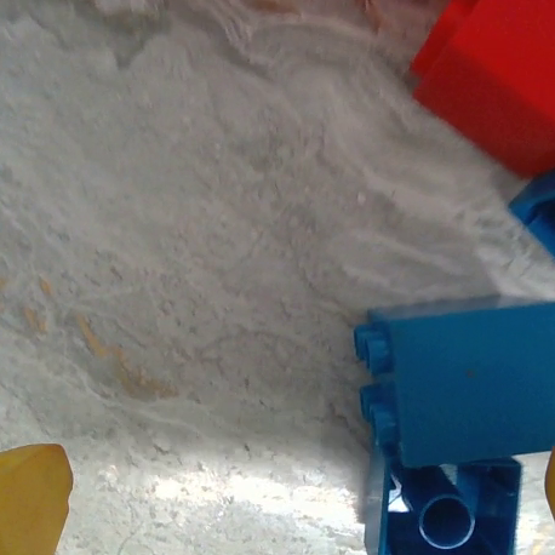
> In standard image coordinates, where y grows downward, which of the blue lego at (475, 378) or the red lego at (533, 78) has the larger y value?
the blue lego
> Reading the photo row by row from the top, which of the red lego at (533, 78) or the blue lego at (475, 378) would you reach first?
the red lego
